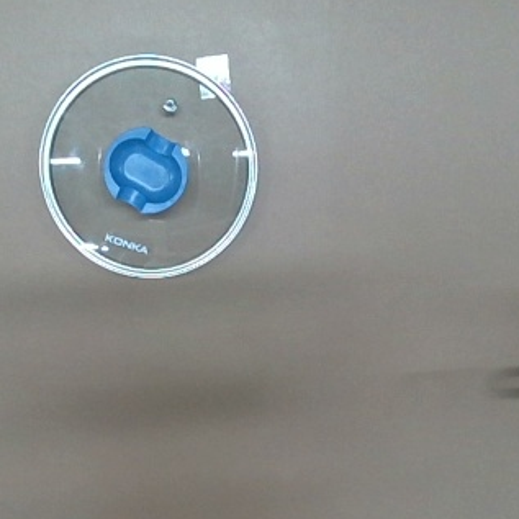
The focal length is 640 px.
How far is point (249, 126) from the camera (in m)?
0.495
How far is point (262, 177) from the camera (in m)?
0.507
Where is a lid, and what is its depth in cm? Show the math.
Pixel: (148, 148)
Edge pixels: (70, 88), (226, 244)
Span in the image = sqrt((226 - 70)**2 + (244 - 88)**2) = 221 px
Real span ~ 16.9 cm
Depth = focal length * real span / span in the image = 640 * 16.9 / 221 = 48.9 cm
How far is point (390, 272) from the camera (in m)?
0.534
